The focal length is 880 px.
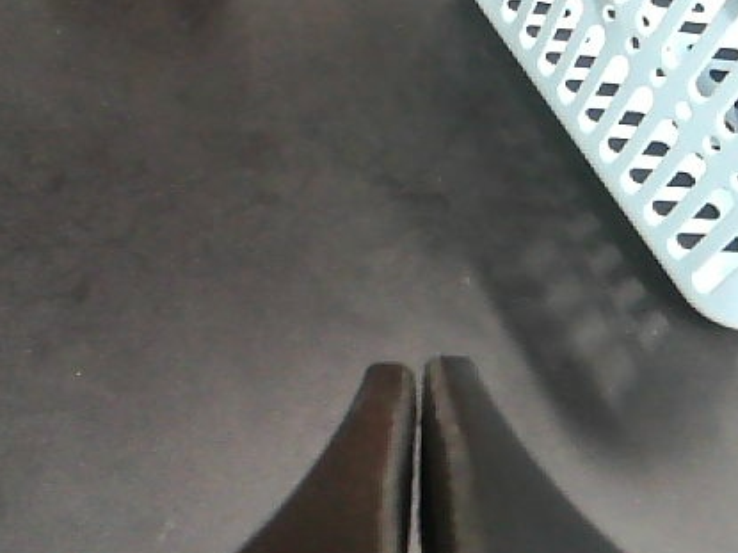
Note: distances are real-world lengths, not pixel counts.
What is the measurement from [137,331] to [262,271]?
0.158ft

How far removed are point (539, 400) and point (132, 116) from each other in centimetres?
19.1

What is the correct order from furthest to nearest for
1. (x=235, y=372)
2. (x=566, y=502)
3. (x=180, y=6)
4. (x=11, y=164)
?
(x=180, y=6) > (x=11, y=164) > (x=235, y=372) > (x=566, y=502)

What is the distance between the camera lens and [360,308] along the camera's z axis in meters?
0.328

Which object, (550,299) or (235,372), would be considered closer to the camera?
(235,372)

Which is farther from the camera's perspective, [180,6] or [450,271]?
[180,6]

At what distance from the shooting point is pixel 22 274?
1.012 feet

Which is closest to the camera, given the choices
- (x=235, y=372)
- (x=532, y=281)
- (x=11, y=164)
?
(x=235, y=372)

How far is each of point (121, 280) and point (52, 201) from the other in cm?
4.0

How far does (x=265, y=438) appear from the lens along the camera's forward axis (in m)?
0.298

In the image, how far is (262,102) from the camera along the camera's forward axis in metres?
0.364

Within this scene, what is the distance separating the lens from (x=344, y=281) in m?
0.332

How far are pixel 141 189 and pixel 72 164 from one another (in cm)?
2.7

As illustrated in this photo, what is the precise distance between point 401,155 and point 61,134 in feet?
0.433

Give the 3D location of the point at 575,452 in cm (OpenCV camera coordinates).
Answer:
(7.4, 6.3, 32.0)

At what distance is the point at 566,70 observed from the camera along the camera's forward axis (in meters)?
0.364

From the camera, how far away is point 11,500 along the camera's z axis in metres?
0.273

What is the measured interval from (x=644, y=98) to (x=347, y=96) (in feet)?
0.407

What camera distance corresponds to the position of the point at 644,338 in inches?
13.74

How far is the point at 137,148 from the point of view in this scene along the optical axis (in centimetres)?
34.1

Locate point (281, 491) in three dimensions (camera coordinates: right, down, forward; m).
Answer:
(-0.027, 0.068, 0.290)

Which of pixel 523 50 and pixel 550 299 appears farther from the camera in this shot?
pixel 523 50

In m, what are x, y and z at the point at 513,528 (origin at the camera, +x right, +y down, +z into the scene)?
(0.013, 0.022, 0.079)
